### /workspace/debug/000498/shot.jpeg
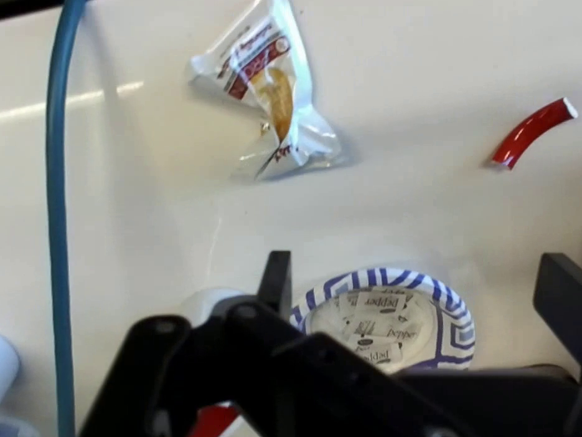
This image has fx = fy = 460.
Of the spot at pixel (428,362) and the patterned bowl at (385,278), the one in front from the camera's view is the patterned bowl at (385,278).
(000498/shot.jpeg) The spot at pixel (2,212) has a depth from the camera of 31.7cm.
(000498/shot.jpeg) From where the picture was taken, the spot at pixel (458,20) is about 25.5cm away.
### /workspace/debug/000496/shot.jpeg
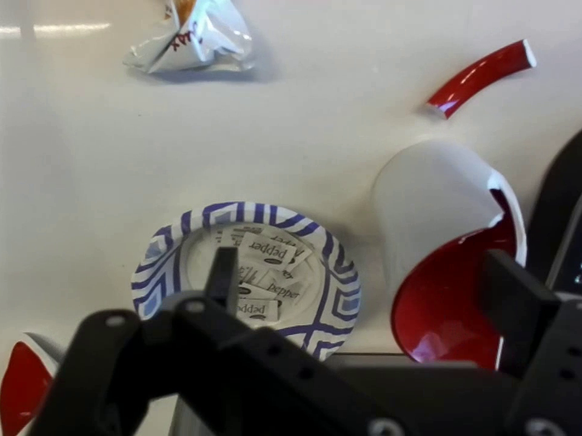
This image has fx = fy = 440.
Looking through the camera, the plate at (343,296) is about 29.4cm away.
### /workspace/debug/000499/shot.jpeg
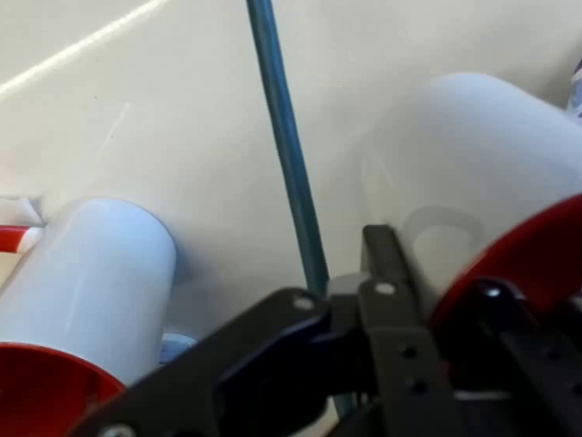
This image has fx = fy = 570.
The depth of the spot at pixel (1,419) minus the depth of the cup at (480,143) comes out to 11.5cm.
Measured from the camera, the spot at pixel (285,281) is 34.3cm away.
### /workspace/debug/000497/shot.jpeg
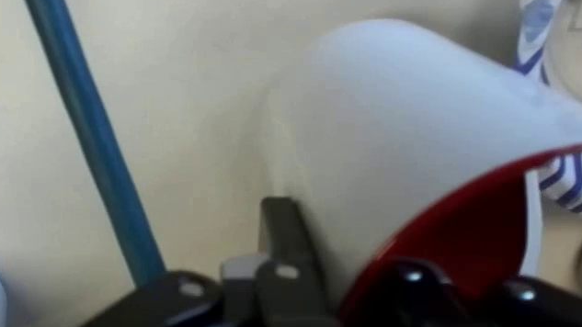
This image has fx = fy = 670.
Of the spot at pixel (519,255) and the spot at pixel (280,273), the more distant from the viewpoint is the spot at pixel (519,255).
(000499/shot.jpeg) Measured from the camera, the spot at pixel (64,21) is 25.7cm away.
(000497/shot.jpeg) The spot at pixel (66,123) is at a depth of 23.4cm.
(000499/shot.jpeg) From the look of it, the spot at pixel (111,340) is 23.8cm from the camera.
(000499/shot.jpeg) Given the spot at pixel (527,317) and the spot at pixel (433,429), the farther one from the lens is the spot at pixel (527,317).
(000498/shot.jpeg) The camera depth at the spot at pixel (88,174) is 30.3cm.
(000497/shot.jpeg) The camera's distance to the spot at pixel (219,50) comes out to 23.0cm.
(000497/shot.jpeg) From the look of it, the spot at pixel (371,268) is 13.1cm from the camera.
